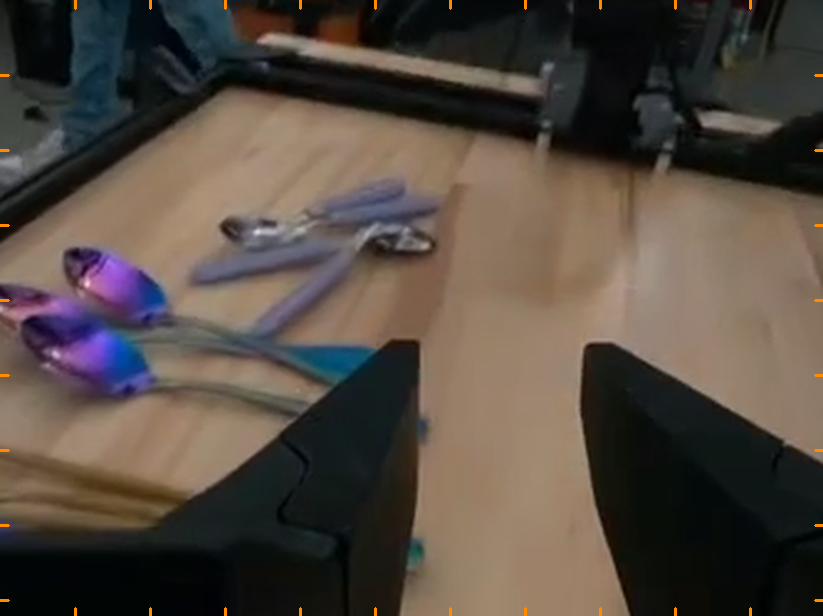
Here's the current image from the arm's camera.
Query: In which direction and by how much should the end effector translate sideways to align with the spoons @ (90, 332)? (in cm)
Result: Left by 18.4 centimetres
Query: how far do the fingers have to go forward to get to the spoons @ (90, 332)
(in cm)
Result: 25.9 centimetres
